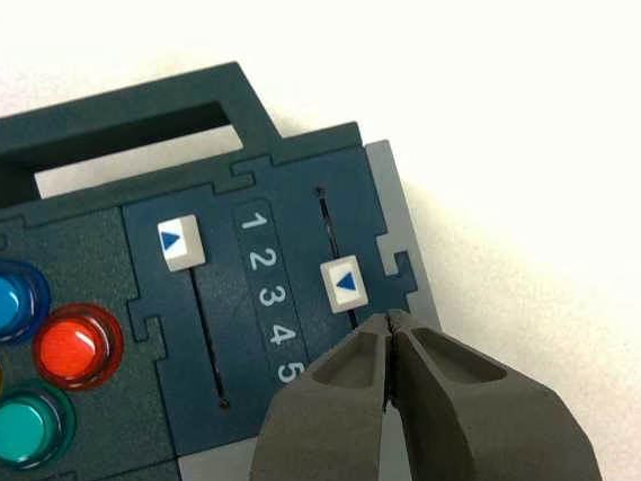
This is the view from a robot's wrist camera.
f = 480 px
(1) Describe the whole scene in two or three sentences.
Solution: A dark board with a built-in handle lies on a pale surface, with round blue, red and green buttons at its left side. A dark blue panel on it has two white sliders marked with blue triangles, with the numbers 1 to 5 printed between their slots. The dark gripper fingers reach in from the bottom of the view, partly covering the board.
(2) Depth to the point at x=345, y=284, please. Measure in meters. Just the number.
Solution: 0.173
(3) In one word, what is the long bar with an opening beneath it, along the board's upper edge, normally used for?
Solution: Carrying
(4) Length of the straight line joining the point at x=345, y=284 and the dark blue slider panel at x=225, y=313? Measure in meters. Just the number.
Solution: 0.049
